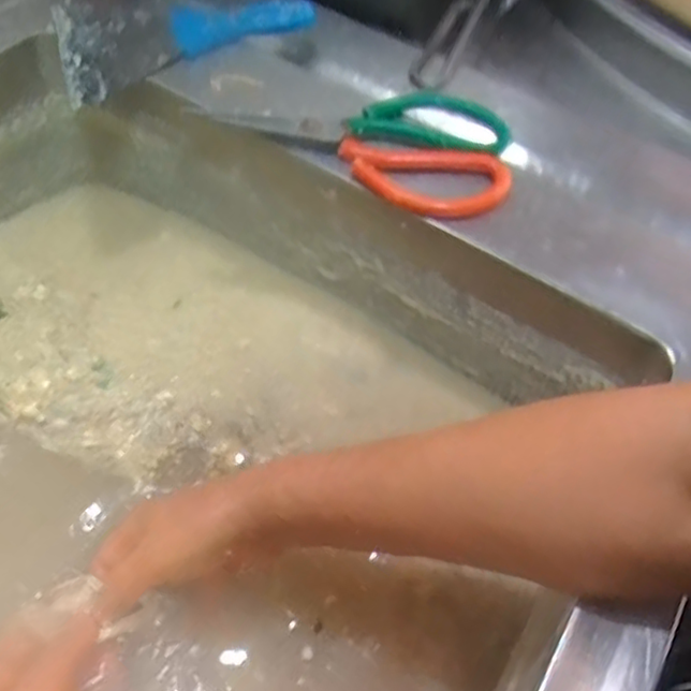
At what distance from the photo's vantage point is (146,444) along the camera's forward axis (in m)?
0.479

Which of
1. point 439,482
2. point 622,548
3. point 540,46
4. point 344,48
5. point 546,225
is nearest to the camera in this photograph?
point 622,548

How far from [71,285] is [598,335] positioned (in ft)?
1.257

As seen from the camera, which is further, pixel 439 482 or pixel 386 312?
pixel 386 312

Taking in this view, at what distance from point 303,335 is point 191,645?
22.8 centimetres

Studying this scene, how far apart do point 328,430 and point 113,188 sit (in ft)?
0.932

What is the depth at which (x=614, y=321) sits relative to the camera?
14.86 inches

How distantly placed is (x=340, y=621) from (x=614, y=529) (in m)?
0.216

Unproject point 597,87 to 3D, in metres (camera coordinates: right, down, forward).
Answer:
(0.230, -0.236, 0.625)

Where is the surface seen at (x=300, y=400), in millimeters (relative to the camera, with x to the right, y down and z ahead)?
(-33, 40, 501)

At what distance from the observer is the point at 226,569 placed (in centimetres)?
43.3

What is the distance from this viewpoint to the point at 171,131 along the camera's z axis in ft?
1.618

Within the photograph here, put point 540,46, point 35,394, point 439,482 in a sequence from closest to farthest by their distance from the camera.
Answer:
point 439,482
point 35,394
point 540,46

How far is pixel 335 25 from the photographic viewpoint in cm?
54.6

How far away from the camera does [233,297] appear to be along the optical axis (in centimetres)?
53.8

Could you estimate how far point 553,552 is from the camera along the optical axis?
28.5cm

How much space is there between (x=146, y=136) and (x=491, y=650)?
42.9 cm

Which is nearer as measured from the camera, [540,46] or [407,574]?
[407,574]

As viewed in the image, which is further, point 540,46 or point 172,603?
point 540,46

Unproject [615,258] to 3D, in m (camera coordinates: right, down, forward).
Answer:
(0.156, -0.051, 0.397)

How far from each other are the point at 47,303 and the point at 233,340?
14.2 centimetres

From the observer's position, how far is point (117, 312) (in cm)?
52.4

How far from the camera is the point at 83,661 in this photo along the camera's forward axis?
0.394 metres
